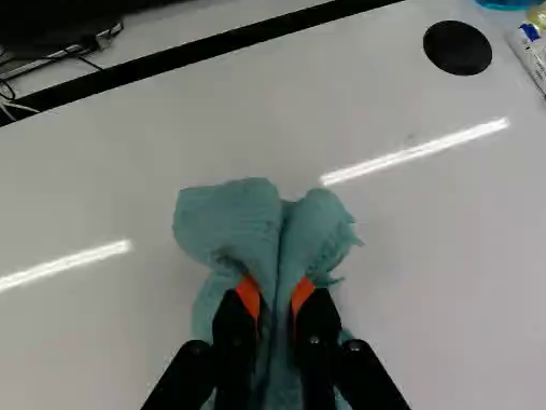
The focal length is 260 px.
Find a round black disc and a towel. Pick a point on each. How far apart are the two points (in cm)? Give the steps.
Round black disc: pixel (458, 48), depth ≈ 32.6 cm
Towel: pixel (229, 223), depth ≈ 14.3 cm
Difference in the image plane ≈ 35.5 cm
Depth difference = 32.6 − 14.3 = 18.3 cm
Total distance = √(difference in the image plane² + depth difference²) = √(35.5² + 18.3²) = 39.9 cm
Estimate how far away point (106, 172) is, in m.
0.295
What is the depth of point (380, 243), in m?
0.274
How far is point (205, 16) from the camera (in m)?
0.336
